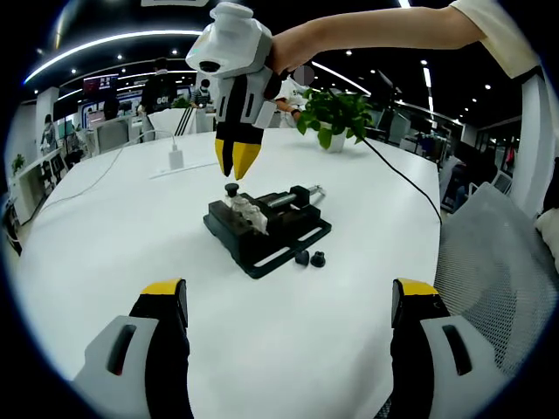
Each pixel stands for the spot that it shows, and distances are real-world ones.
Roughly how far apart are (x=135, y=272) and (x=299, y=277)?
0.643 feet

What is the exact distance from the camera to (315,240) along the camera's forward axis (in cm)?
24.8

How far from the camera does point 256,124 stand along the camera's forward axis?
0.577 feet

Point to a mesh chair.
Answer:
(493, 263)

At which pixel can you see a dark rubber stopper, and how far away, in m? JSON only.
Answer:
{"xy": [231, 188], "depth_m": 0.221}

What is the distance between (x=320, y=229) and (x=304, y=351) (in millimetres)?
184

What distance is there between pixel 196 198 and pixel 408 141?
507.5cm

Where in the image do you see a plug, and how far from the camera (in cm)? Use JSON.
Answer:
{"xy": [175, 157], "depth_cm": 41.0}

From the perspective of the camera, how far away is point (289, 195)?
280 mm

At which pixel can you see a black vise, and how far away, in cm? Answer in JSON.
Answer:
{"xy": [272, 234], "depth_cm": 21.9}

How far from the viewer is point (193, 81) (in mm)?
4200

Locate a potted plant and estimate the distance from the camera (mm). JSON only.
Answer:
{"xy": [336, 114], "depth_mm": 673}

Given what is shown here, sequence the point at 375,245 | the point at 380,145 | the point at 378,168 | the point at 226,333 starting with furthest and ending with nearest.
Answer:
the point at 380,145
the point at 378,168
the point at 375,245
the point at 226,333

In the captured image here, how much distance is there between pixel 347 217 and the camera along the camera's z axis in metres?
0.316

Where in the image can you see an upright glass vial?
(240,207)

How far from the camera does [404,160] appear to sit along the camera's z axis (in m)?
0.953

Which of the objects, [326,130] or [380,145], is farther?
[380,145]

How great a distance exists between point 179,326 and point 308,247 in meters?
0.194

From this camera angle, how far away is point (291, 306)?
158 mm

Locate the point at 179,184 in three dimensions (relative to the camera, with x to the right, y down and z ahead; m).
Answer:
(-0.238, -0.040, 0.360)

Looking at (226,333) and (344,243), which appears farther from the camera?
(344,243)

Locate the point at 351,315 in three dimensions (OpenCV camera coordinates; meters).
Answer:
(0.064, 0.112, 0.151)

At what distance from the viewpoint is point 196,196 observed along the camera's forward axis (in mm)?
322
